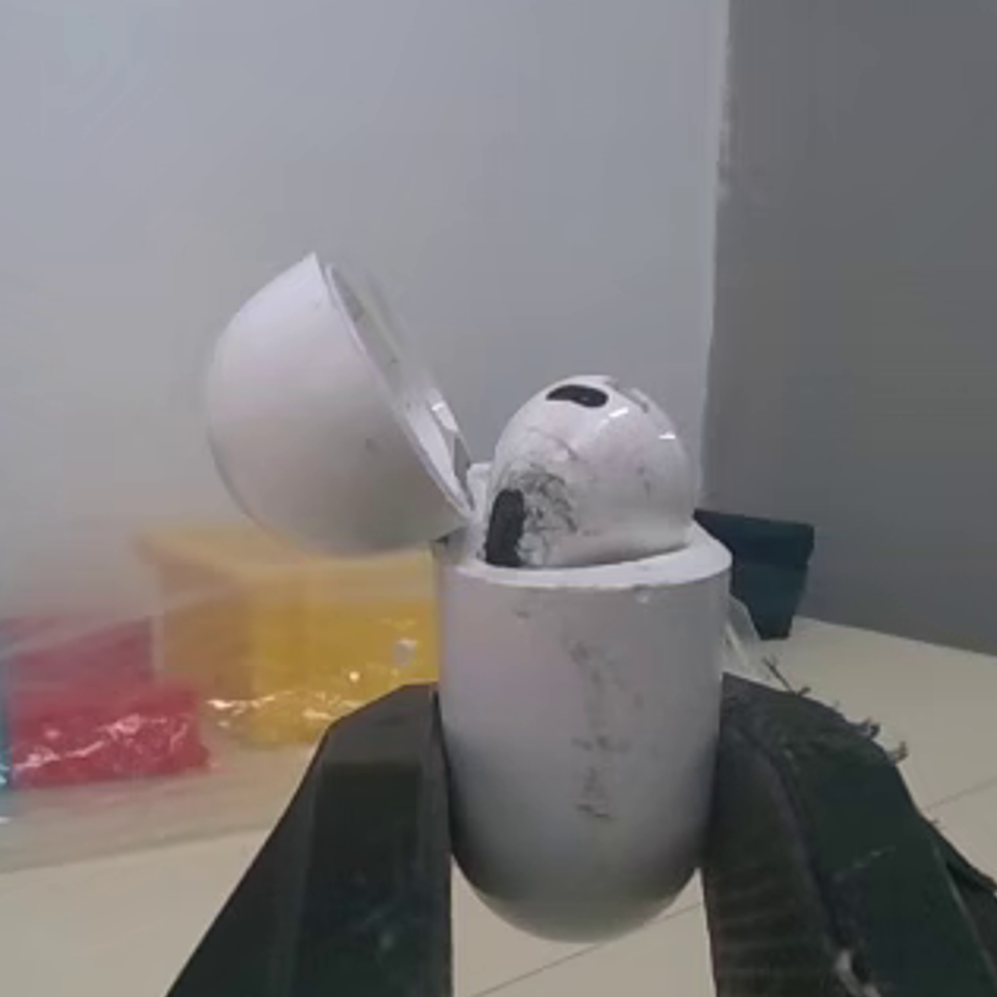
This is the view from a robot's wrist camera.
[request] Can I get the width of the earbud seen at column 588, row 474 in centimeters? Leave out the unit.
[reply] 1.4
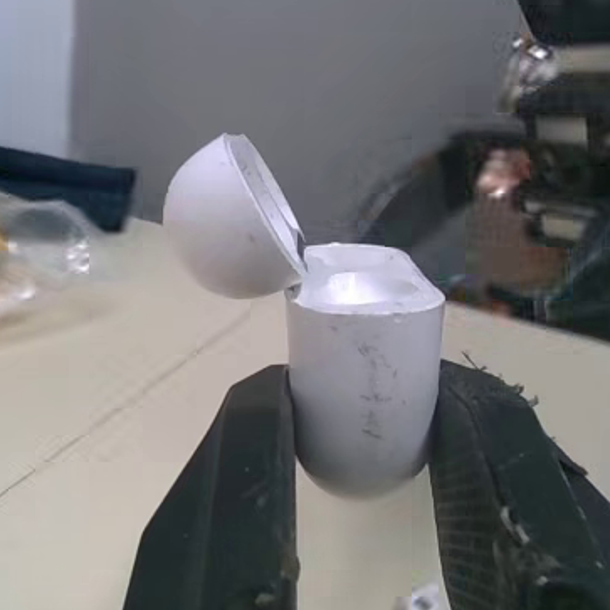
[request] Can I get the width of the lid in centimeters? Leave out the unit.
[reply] 1.7
